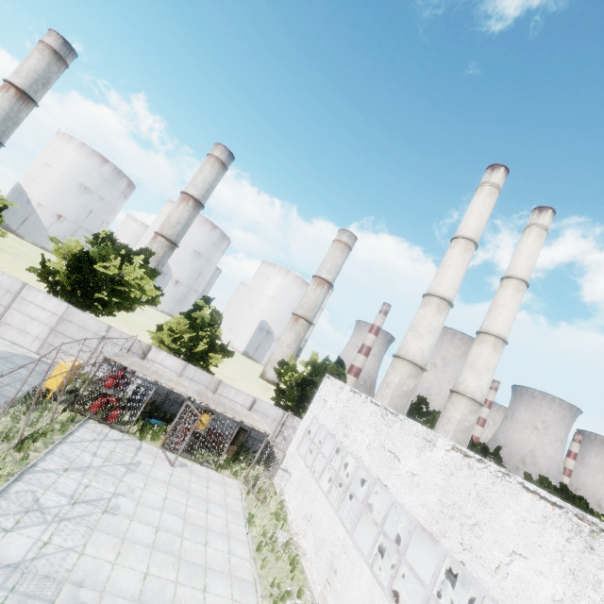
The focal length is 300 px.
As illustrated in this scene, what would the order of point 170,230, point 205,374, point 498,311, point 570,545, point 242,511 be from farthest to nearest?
1. point 170,230
2. point 498,311
3. point 205,374
4. point 242,511
5. point 570,545

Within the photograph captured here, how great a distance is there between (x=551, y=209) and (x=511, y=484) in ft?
107

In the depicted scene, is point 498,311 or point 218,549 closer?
point 218,549

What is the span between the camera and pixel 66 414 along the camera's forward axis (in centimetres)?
1490

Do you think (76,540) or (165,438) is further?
(165,438)

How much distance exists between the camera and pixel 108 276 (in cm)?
2391

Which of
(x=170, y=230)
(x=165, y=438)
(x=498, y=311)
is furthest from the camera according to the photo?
(x=170, y=230)

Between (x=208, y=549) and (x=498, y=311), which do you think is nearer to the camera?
(x=208, y=549)

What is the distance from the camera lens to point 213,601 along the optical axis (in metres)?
9.59

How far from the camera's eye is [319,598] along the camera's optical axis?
11859 millimetres

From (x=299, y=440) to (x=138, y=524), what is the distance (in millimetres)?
10957

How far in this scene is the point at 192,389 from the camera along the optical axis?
756 inches

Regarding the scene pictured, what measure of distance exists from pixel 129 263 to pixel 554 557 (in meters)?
27.7

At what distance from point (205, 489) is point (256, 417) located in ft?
20.3

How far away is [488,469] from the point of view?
895 cm

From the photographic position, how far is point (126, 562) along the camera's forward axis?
932 cm

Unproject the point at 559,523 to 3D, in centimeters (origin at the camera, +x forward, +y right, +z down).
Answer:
(700, 596, 513)

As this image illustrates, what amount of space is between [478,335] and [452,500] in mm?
23090

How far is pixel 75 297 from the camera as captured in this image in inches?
883

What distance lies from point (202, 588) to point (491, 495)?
951 centimetres

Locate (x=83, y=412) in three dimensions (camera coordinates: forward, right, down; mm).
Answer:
(15883, -11490, 5832)

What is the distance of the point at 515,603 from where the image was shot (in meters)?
6.93

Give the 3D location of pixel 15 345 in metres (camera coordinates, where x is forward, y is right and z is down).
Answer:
(19.59, -18.58, 2.85)
